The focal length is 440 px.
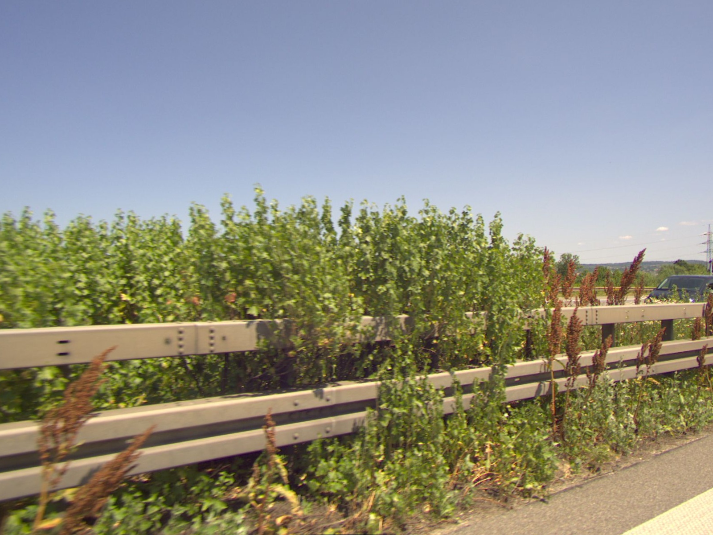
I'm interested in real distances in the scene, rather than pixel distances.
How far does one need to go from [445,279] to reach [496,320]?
897 millimetres

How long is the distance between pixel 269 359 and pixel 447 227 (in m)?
1.78

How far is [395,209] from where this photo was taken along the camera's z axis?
12.3ft

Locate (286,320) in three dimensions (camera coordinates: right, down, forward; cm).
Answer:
(-46, 33, 288)

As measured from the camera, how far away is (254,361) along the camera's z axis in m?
2.78

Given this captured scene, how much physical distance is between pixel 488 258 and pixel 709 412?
295 centimetres

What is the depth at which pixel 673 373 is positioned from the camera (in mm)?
5865

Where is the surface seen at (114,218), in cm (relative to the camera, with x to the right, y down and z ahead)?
(-212, -42, 383)

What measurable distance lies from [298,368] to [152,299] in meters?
1.38

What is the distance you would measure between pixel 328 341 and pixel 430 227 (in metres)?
1.27

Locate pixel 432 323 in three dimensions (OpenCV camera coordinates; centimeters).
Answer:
(57, 40, 327)

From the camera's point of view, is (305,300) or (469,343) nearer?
(305,300)

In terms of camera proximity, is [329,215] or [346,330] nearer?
[346,330]

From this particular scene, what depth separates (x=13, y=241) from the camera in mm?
3535

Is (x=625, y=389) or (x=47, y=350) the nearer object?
(x=47, y=350)

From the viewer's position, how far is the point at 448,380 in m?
3.32

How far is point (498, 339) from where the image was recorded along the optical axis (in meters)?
3.61

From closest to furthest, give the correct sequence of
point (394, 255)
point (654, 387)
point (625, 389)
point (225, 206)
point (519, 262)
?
point (225, 206), point (394, 255), point (519, 262), point (625, 389), point (654, 387)

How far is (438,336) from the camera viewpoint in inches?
134

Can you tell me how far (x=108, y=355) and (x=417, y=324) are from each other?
200 centimetres

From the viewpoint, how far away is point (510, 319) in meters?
3.81

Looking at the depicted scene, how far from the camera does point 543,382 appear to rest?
3.76m

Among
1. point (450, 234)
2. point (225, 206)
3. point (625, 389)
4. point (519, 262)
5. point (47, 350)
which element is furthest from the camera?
point (625, 389)
